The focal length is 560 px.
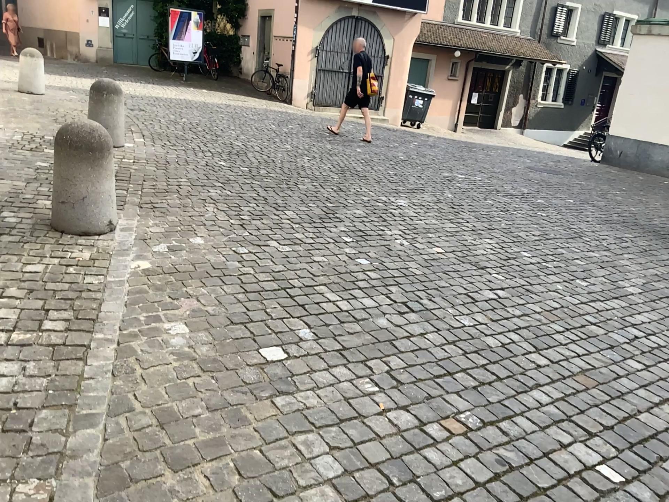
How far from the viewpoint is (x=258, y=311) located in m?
2.88

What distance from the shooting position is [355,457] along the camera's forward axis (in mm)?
1938

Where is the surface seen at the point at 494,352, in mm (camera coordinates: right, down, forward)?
(856, 528, 2891)

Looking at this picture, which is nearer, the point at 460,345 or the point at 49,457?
the point at 49,457

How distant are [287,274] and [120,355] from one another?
1.31 m

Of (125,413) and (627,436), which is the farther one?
(627,436)

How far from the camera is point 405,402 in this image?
231 cm

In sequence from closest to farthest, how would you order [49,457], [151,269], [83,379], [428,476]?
[49,457] < [428,476] < [83,379] < [151,269]

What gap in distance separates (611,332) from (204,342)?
8.18 feet

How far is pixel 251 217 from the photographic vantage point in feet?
14.6

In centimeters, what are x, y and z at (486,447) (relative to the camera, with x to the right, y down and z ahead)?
(60, 75, 212)

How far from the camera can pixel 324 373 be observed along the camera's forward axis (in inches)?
95.3

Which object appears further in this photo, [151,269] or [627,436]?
[151,269]

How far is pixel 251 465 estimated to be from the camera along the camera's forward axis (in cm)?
181

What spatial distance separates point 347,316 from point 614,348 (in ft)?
5.17

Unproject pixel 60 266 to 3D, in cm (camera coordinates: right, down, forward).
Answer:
(-147, 8, 304)

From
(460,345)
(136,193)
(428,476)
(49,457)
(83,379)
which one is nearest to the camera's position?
(49,457)

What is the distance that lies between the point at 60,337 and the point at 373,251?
2.35 metres

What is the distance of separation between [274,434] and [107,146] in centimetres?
233

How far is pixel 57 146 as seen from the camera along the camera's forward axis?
3430 millimetres

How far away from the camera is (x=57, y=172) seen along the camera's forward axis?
3.42 meters

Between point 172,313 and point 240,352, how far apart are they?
46cm

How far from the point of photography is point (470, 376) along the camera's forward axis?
262 cm
